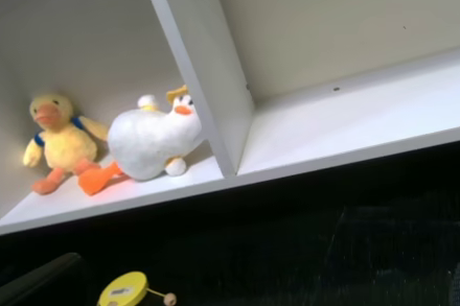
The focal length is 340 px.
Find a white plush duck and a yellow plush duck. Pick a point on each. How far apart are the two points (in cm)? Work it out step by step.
White plush duck: pixel (153, 136), depth ≈ 34.2 cm
Yellow plush duck: pixel (65, 140), depth ≈ 44.6 cm
Difference across the image ≈ 14.5 cm
Depth difference = 44.6 - 34.2 = 10.4 cm
Distance = sqrt(difference across the image^2 + depth difference^2) = sqrt(14.5^2 + 10.4^2) = 17.8 cm
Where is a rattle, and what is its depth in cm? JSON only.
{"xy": [128, 289], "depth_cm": 35.0}
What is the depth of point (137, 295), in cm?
34.0
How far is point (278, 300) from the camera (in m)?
0.295
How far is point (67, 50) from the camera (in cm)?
44.8
